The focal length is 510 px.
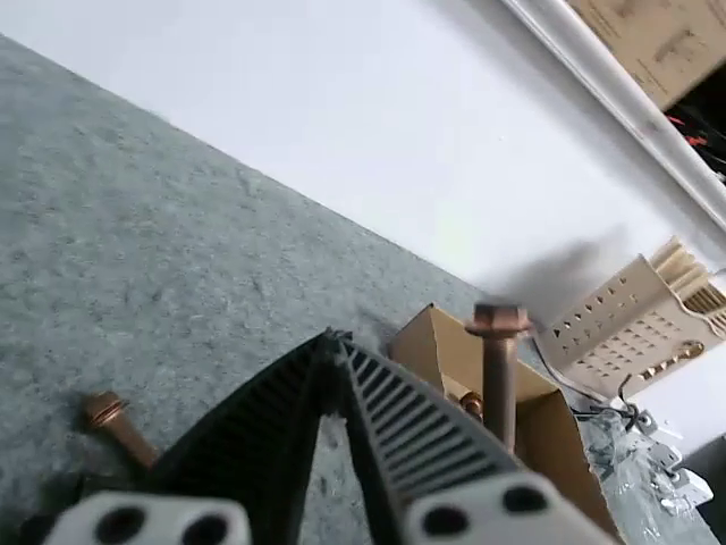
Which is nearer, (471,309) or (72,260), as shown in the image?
(72,260)

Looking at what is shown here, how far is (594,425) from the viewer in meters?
0.55

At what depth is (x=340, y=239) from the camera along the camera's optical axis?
491 mm

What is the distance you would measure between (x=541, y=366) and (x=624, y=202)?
8.47 inches

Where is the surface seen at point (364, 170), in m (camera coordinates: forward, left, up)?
(0.494, -0.001, 0.099)

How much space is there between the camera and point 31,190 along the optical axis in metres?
0.28

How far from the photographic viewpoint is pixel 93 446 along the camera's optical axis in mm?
206

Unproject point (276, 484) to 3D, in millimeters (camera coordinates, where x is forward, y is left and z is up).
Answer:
(85, 15, -35)

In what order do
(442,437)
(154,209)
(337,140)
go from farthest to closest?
(337,140), (154,209), (442,437)

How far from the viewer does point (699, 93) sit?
63.6 cm

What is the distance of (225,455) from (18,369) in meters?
0.16

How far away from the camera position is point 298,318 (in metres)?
0.36

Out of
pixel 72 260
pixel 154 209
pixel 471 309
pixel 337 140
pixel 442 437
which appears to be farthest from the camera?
pixel 471 309

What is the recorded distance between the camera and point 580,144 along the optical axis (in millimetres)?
529

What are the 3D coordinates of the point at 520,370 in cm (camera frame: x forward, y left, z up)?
(42.9, -13.1, -8.2)

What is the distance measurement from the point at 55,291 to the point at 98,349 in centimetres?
3.6

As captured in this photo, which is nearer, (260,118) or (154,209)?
(154,209)

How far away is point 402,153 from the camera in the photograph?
0.49m

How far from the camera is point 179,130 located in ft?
1.42

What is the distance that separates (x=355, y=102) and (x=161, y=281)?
243 millimetres

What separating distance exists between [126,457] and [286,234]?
245 millimetres

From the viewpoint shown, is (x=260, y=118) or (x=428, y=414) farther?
(x=260, y=118)

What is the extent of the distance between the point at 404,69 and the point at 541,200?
22.7cm
